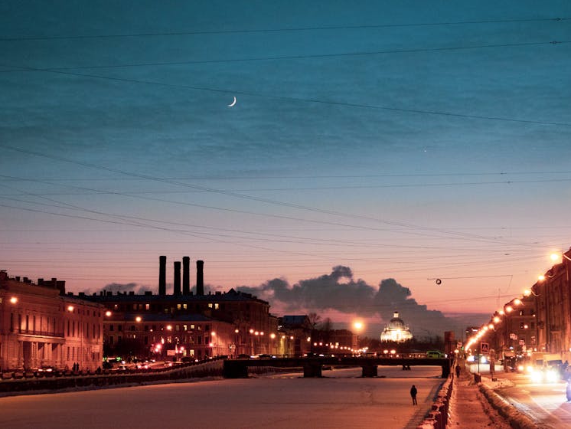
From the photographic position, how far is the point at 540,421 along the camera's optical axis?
38723 millimetres

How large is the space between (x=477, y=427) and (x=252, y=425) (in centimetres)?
1239

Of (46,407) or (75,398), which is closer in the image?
(46,407)

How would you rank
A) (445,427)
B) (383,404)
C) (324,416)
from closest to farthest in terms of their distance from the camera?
1. (445,427)
2. (324,416)
3. (383,404)

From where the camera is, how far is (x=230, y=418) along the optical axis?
54131 mm

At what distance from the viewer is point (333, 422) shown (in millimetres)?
49568

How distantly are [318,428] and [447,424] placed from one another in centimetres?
952

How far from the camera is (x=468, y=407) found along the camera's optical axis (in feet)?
196

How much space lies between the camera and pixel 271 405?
2751 inches

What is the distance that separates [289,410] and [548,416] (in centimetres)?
2464

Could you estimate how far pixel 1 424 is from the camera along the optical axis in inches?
1881

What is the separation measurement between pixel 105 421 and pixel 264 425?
897cm

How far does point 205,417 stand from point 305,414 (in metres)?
6.59

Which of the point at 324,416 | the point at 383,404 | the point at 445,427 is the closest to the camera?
the point at 445,427

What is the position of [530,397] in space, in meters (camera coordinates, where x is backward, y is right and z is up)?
(-60.16, 16.28, -12.12)

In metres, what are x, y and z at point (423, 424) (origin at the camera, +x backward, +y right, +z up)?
(-23.96, 3.65, -5.55)

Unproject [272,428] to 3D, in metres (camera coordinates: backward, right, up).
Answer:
(-45.85, -0.64, -10.82)

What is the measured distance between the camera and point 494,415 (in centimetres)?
4841

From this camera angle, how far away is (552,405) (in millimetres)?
49849

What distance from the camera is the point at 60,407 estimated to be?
6332 centimetres

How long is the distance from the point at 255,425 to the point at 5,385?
125 feet

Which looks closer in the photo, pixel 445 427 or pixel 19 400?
pixel 445 427

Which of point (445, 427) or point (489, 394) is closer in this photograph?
point (445, 427)
